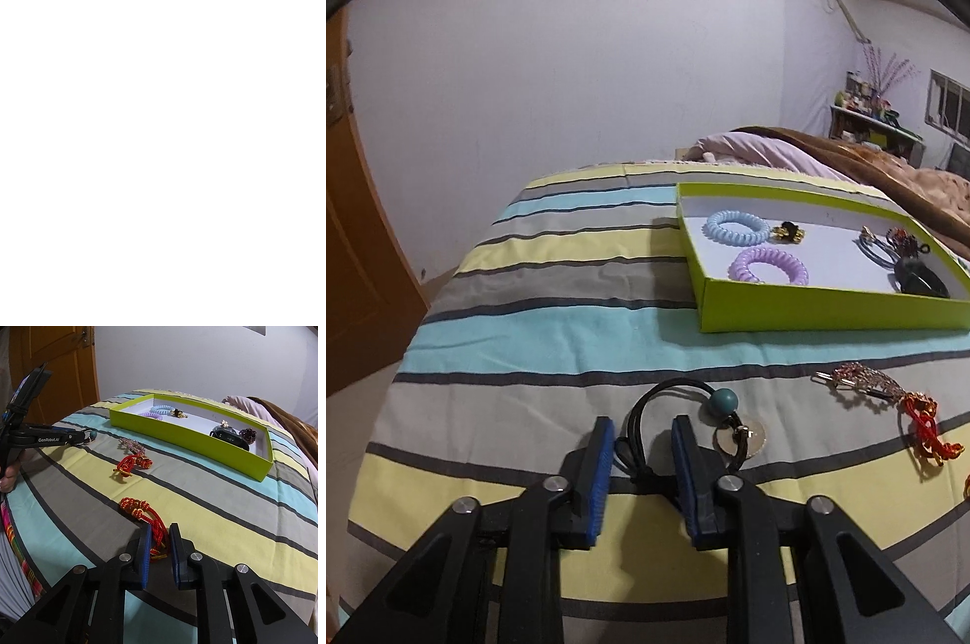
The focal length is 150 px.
estimated depth of the point at column 219, row 570: 0.07 metres.
the point at column 278, row 422 or the point at column 217, row 575 in front: The point at column 217, row 575.
true distance the point at column 234, row 521 to the point at column 117, row 402: 0.42 metres.
